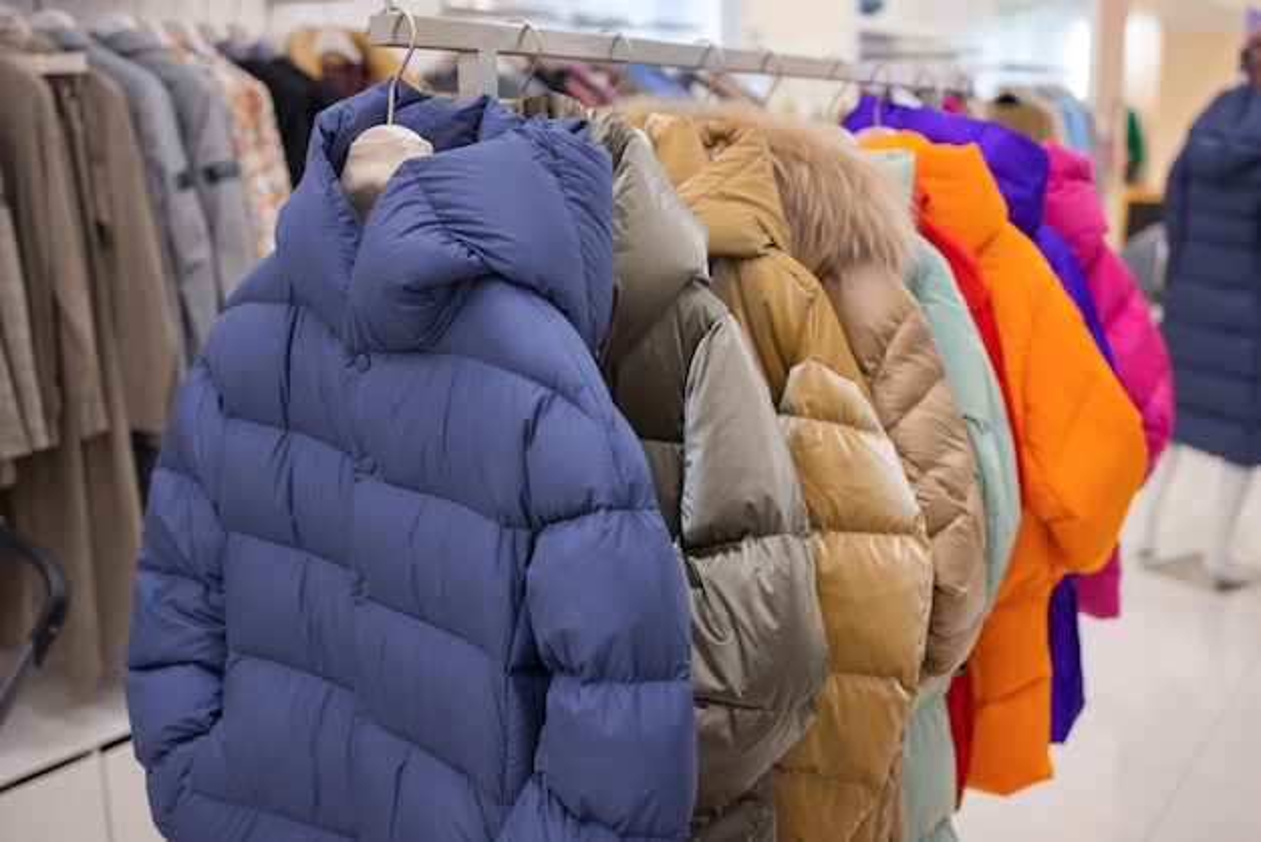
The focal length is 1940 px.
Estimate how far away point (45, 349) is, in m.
3.391
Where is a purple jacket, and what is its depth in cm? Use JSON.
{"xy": [1026, 216], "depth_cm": 307.9}
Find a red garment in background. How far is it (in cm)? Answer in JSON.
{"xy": [994, 351], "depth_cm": 291.9}
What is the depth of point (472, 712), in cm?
211.4
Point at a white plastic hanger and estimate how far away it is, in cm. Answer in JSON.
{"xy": [381, 148], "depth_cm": 220.1}
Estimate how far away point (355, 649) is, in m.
2.245
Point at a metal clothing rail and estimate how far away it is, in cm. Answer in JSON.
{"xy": [619, 49], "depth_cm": 255.0}
